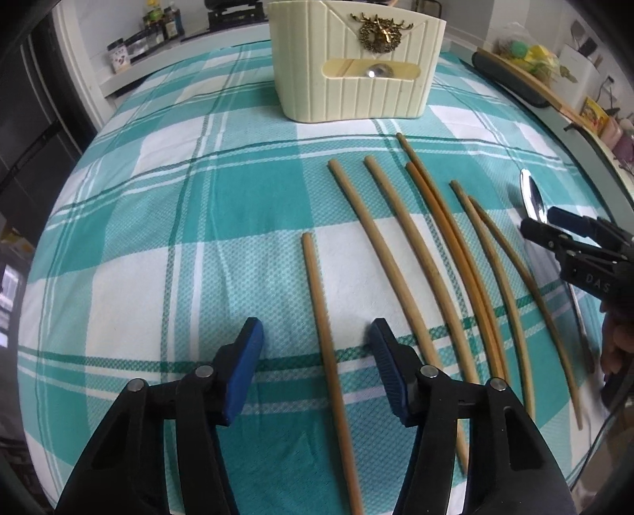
[request] what depth is the teal check cloth @ (158, 206) at
Give it in centimetres. Number only.
[reply] 16.1
[request] The spot at (162, 386) and the cream holder @ (356, 79): which is further from the camera?
[reply] cream holder @ (356, 79)
[request] What distance separates the spot at (199, 388) from the camera in centimetres? Number only.
[reply] 6.6
[request] what depth is the spot at (172, 205) at
Give it in centimetres. Number only.
[reply] 16.1
[request] Could you figure out which of the spot at (140, 394) and the spot at (326, 96) is farther away?
[reply] spot at (326, 96)
